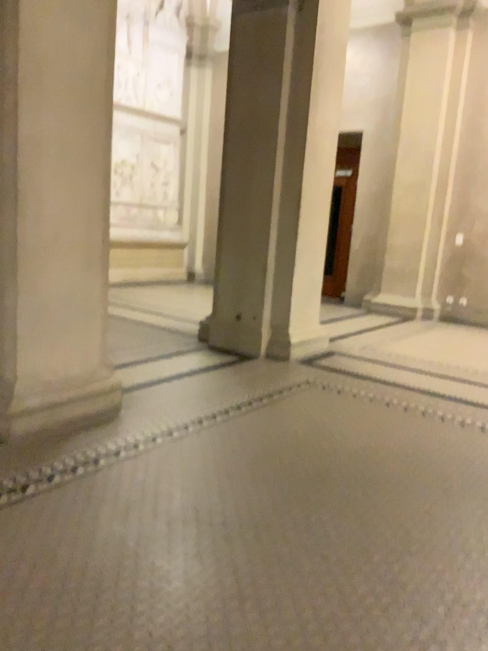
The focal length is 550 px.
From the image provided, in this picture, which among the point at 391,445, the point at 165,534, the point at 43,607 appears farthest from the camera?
the point at 391,445

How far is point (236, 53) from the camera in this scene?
4773mm

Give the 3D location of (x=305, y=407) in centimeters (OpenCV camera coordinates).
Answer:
(40, 56, 349)

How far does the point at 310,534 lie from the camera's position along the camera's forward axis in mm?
2078

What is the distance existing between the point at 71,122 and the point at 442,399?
294cm

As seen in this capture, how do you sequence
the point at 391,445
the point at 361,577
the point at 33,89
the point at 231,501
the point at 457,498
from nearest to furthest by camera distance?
the point at 361,577 → the point at 231,501 → the point at 457,498 → the point at 33,89 → the point at 391,445

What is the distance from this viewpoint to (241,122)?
15.8 feet

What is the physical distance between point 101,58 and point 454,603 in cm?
293

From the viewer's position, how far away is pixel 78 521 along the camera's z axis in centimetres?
206

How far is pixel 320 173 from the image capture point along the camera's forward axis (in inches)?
192

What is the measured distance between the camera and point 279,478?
8.21 ft

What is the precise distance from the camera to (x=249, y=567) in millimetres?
1849

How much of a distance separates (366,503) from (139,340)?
2960 mm

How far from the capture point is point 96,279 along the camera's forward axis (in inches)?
124

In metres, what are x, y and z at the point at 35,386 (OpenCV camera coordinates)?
(-1.11, 0.37, 2.93)

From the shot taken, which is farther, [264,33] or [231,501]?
[264,33]

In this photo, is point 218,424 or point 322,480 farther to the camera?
point 218,424

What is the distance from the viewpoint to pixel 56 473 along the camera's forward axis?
2.41 metres

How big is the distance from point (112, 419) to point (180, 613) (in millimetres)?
1589

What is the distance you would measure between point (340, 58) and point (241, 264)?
2.01 meters

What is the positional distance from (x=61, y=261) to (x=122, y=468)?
1162mm

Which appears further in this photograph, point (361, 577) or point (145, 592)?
point (361, 577)

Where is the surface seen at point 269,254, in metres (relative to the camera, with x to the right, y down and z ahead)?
(0.24, -0.57, 4.88)
